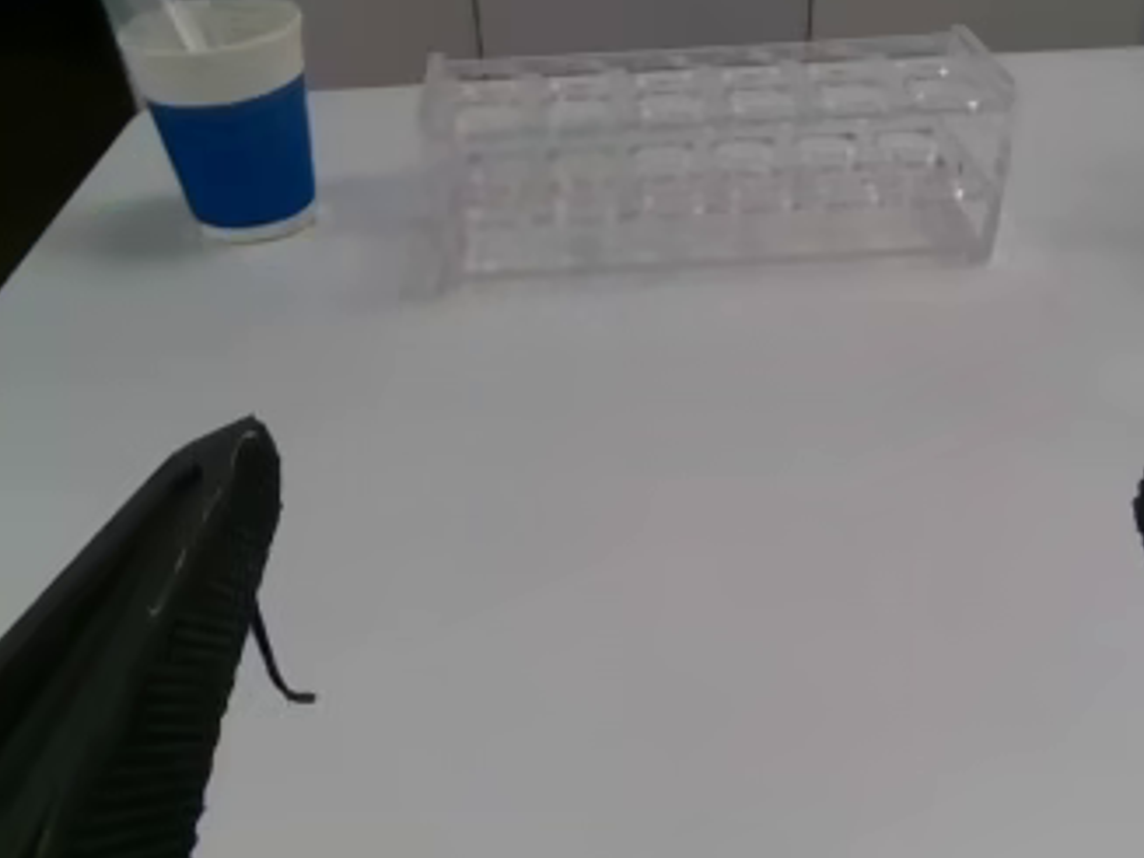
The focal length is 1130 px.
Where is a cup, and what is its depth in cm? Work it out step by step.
Pixel: (208, 47)
Endpoints: (144, 104), (299, 40)
Size in pixels = sqrt((299 - 144)^2 + (104 - 40)^2) = 168 px
True size: about 7.2 cm
Distance = focal length * true size / size in pixels = 1130 * 7.2 / 168 = 48.4 cm
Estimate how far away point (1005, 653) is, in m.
0.317
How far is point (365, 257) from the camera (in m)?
0.504
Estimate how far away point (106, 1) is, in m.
0.481
